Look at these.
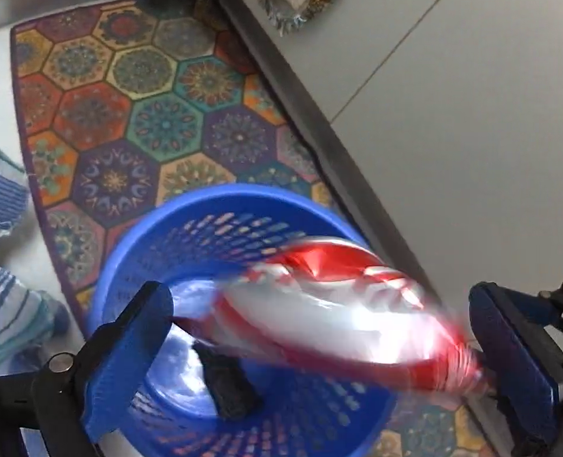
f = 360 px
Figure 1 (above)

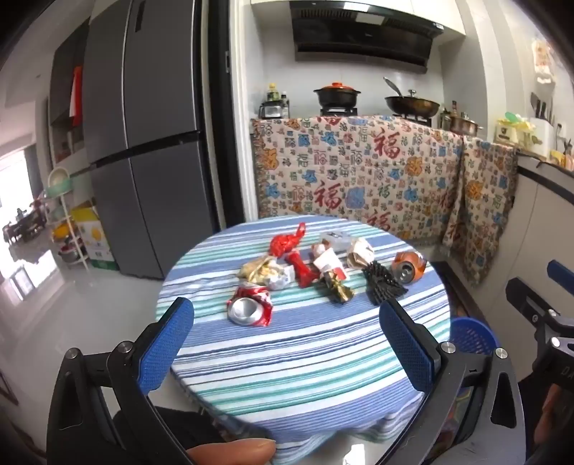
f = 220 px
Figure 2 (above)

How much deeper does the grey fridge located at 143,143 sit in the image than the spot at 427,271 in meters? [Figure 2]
That's about 0.339 m.
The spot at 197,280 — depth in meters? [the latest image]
Somewhere near 0.474 m.
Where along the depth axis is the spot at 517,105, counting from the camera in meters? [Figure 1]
Its depth is about 0.307 m.
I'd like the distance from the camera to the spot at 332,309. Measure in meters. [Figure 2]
It's roughly 0.396 m from the lens.
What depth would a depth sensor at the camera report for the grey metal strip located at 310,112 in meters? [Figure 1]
Estimated at 0.601 m.
